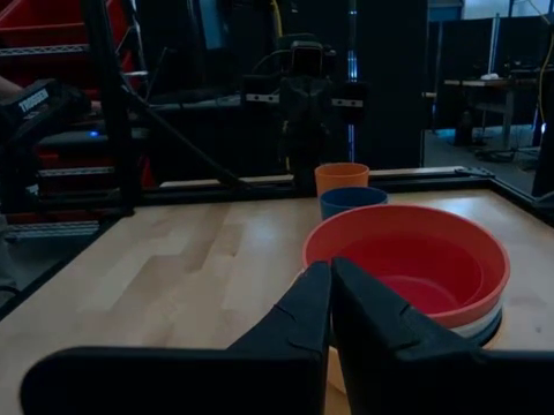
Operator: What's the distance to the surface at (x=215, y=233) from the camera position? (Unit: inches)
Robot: 24.5 in
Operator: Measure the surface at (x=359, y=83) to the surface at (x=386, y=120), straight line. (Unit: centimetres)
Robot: 271.1 cm
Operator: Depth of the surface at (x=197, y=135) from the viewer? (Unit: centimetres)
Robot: 119.3 cm
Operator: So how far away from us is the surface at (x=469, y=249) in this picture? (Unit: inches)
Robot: 11.8 in
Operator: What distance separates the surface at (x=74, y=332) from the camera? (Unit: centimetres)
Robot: 39.8 cm
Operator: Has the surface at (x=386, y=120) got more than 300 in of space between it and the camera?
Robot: no
